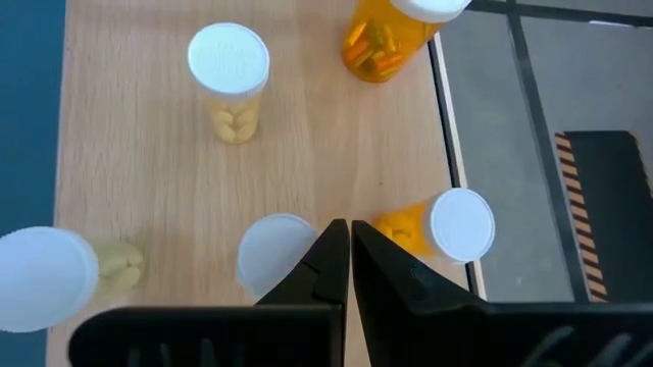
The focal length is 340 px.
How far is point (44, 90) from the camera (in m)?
0.157
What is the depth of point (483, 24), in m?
1.572
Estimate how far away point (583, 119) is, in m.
1.586
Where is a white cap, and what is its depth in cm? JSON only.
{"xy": [48, 260], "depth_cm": 8.8}
